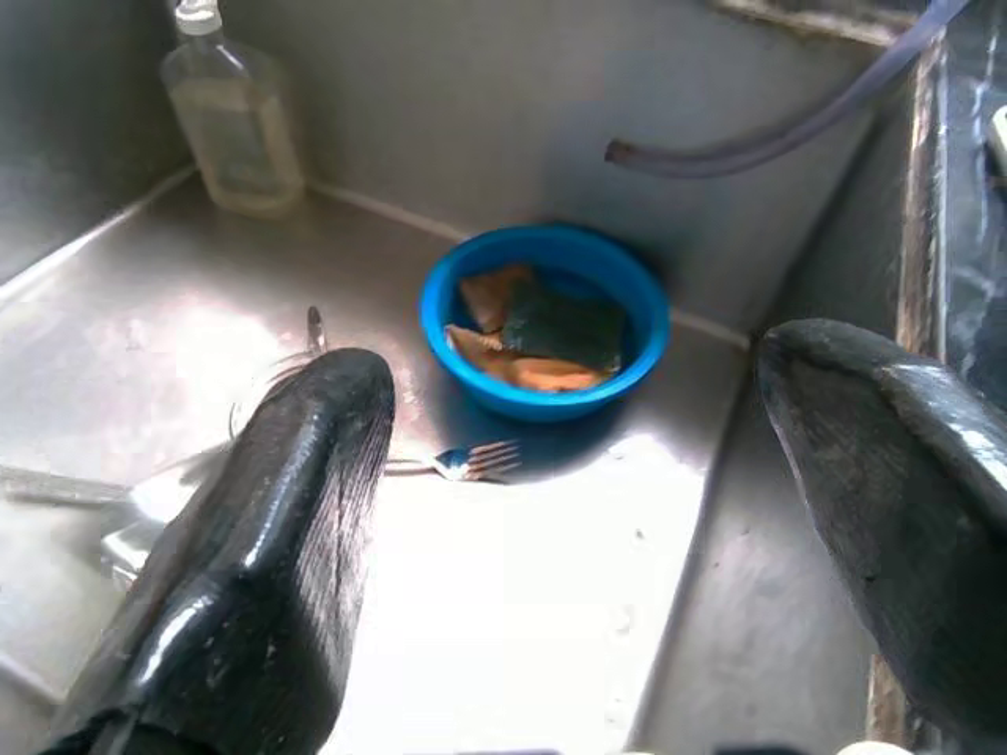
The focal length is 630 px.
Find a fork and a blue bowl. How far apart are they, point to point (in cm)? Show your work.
Fork: at (480, 463), depth ≈ 38.0 cm
Blue bowl: at (578, 263), depth ≈ 42.9 cm
Offset across the image ≈ 14.5 cm
Depth offset = 42.9 − 38.0 = 4.9 cm
Total distance = √(offset across the image² + depth offset²) = √(14.5² + 4.9²) = 15.3 cm
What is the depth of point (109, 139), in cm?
46.8
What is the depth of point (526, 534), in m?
0.353
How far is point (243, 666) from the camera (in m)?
0.056
